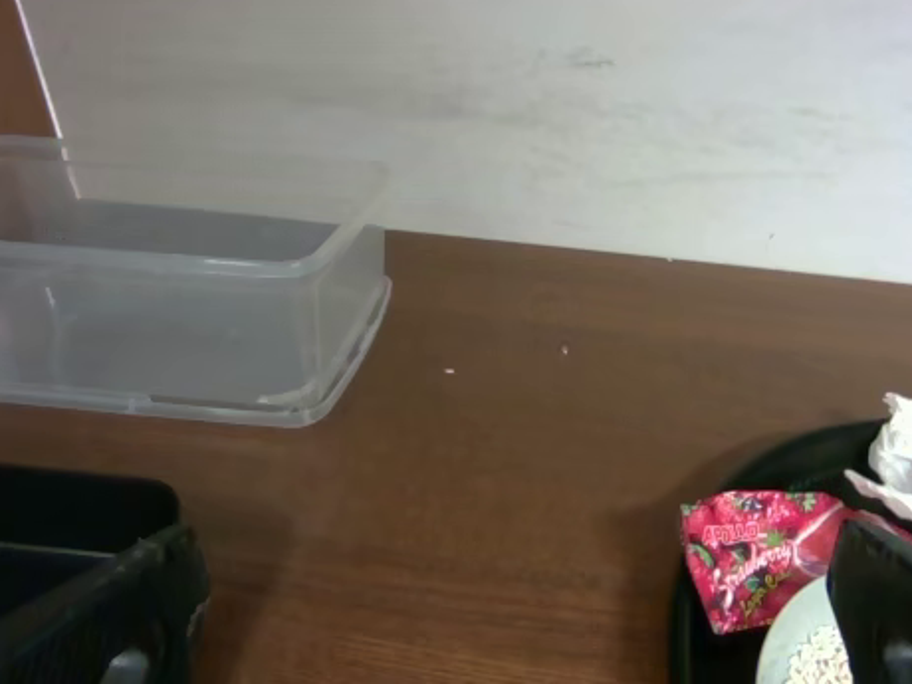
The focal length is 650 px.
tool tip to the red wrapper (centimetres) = 24
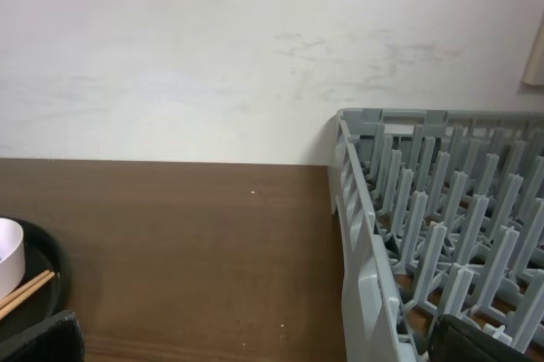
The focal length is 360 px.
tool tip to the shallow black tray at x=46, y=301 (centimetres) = 32
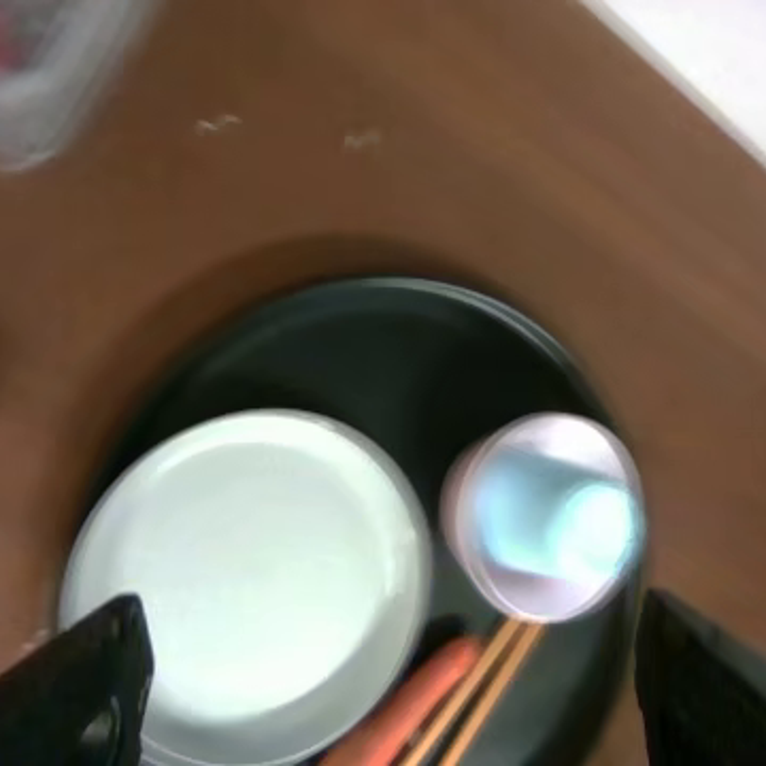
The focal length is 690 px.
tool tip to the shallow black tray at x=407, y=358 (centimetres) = 32
